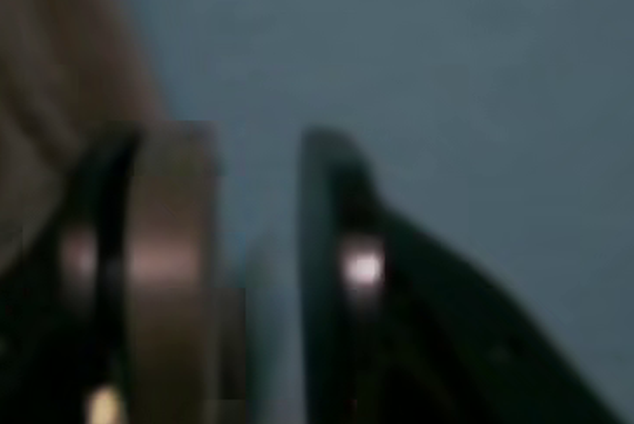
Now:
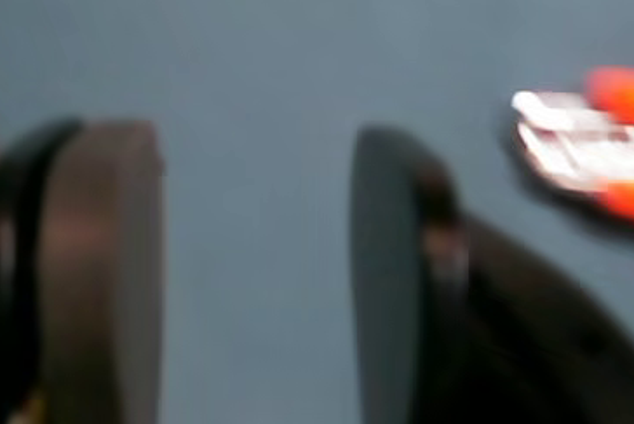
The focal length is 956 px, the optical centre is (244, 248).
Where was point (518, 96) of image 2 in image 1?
out of view
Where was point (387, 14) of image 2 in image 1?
out of view
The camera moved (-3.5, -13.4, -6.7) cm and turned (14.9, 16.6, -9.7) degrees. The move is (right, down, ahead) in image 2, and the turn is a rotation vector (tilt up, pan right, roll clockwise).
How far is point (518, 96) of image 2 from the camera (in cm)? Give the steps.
Same point in image 1: out of view, so can't triangulate
Estimated depth ≈ 22.3 cm
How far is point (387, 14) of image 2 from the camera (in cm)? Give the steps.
Same point in image 1: out of view, so can't triangulate
Estimated depth ≈ 22.4 cm
